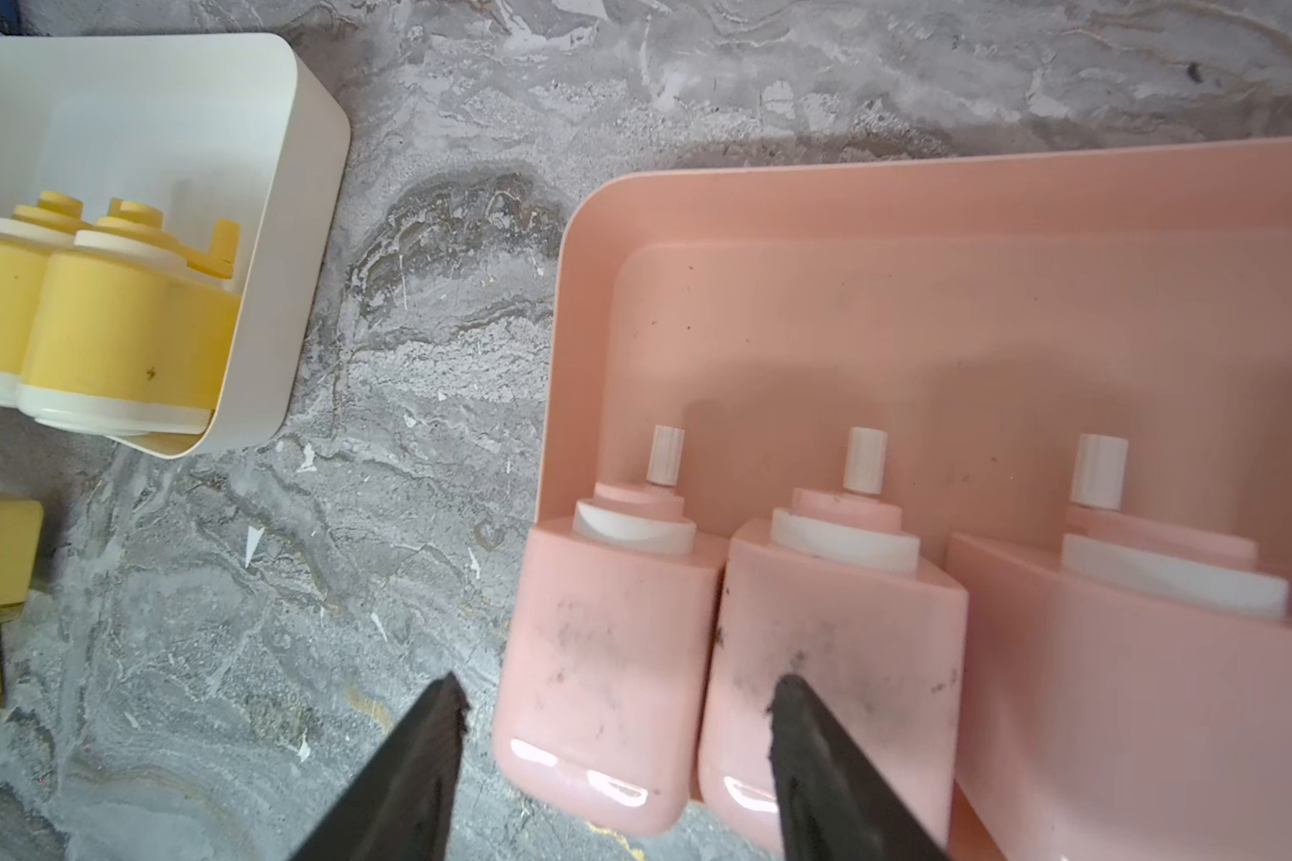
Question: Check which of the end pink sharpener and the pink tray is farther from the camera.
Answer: The pink tray is the farther one.

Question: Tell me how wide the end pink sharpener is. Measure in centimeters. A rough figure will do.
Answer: 5 centimeters wide.

